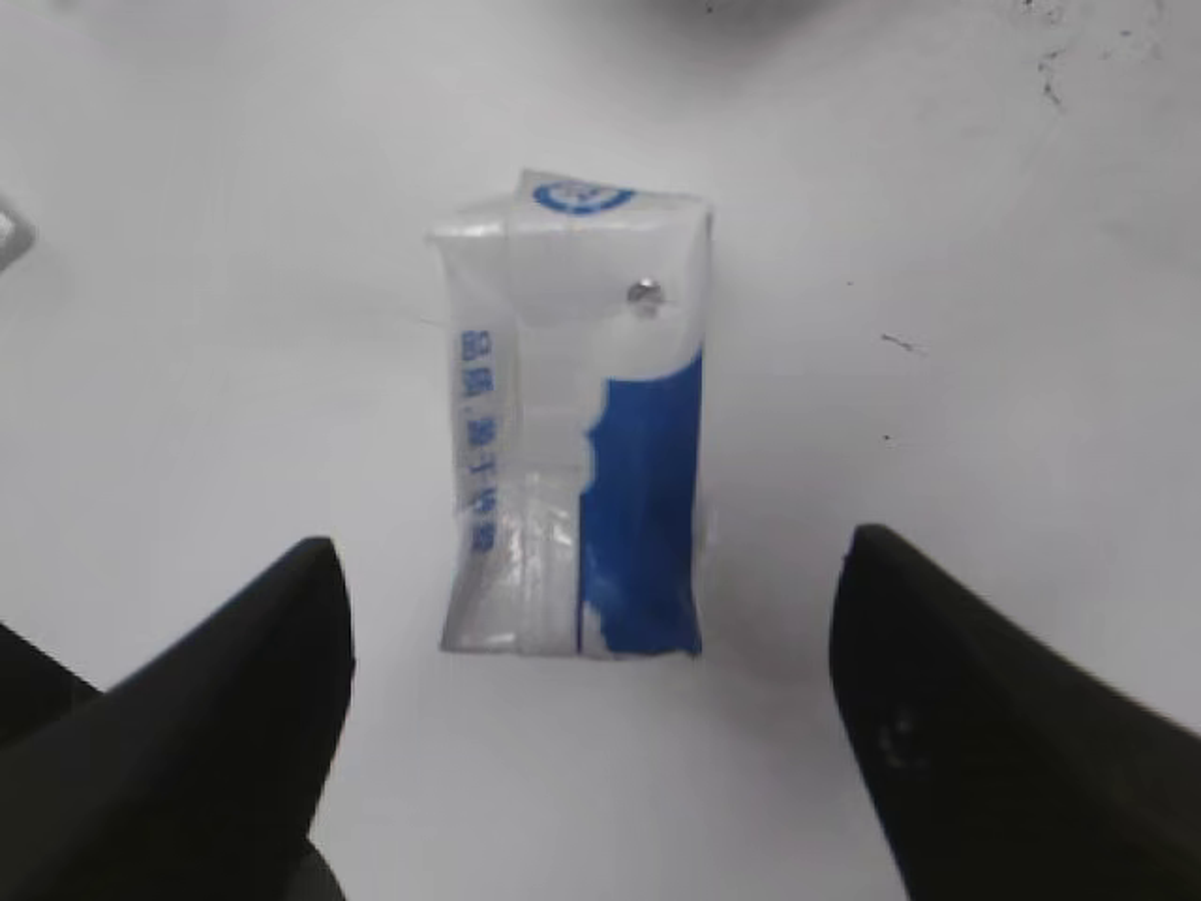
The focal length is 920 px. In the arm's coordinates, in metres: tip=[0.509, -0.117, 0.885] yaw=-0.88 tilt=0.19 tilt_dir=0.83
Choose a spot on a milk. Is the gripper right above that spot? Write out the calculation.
Milk: pixel (573, 423)
Spot straight below the gripper: (595, 609)
Offset right in the image ≈ -0.003 m
Offset up in the image ≈ 0.025 m
Image right, in the arm's axes = (cos(yaw), sin(yaw)) = (cos(-0.88), sin(-0.88)) = (0.637, -0.771)
Image up, in the arm's axes = (-sin(yaw), cos(yaw)) = (0.771, 0.637)
Move = offset right × image right + offset up × image up = -0.003 × (0.637, -0.771) + 0.025 × (0.771, 0.637) = (0.017, 0.018) m
New position = tip + move = (0.509, -0.117) + (0.017, 0.018) = (0.526, -0.099) m
Length of the move = √(0.017² + 0.018²) = 0.025 m
Lined up (within 0.02 m)? 0.025 ≥ 0.02, so no
